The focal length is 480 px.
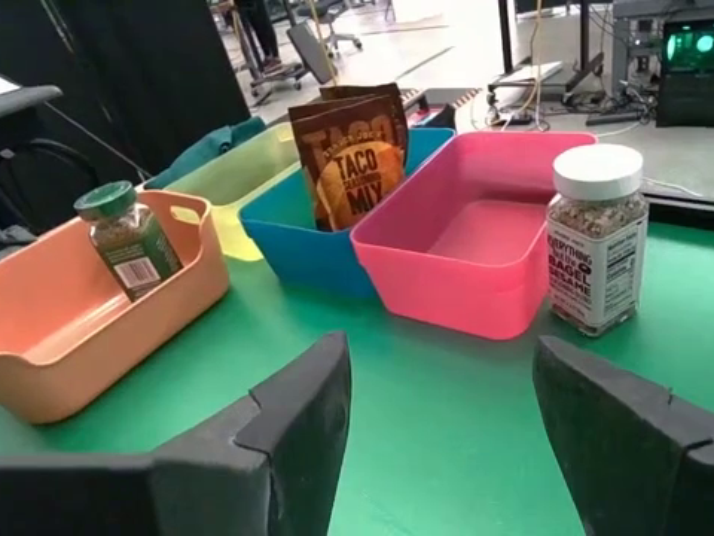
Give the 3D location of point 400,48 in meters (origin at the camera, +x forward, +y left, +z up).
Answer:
(5.008, -0.463, 2.274)

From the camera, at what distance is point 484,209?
0.44 meters

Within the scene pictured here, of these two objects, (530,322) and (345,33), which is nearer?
(530,322)

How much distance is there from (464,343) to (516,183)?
0.601 feet

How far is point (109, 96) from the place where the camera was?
2048 millimetres

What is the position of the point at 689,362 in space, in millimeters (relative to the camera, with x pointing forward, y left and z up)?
(256, -188, -53)

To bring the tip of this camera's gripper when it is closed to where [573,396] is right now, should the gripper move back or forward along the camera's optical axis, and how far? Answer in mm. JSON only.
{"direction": "back", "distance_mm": 24}

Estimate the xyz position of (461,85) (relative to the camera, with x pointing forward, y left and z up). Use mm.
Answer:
(3522, -777, 1343)

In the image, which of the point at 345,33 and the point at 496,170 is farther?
the point at 345,33

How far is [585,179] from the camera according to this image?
238 millimetres

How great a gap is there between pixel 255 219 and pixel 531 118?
9.058 ft

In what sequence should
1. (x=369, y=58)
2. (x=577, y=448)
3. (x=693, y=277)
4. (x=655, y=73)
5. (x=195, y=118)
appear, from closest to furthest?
(x=577, y=448) < (x=693, y=277) < (x=195, y=118) < (x=655, y=73) < (x=369, y=58)

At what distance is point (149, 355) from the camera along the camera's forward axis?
0.40 m

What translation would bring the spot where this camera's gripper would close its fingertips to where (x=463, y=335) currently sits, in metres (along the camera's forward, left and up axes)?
(0.217, -0.052, -0.027)

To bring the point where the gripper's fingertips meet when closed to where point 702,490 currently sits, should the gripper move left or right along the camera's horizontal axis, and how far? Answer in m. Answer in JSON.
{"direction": "right", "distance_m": 0.019}

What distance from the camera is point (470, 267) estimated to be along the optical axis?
10.82 inches

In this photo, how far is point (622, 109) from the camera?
8.476ft

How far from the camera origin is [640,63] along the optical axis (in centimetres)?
261.8

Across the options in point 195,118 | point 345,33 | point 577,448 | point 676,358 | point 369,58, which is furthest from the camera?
point 345,33

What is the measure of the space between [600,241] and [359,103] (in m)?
0.25

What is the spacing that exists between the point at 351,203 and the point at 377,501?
0.798ft

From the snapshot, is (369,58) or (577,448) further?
(369,58)

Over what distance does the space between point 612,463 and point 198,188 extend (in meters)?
0.52

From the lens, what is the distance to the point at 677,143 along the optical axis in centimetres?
214.1

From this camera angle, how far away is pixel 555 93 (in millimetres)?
2905

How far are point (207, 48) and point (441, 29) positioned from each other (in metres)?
3.73

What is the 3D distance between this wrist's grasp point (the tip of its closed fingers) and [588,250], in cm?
18.4
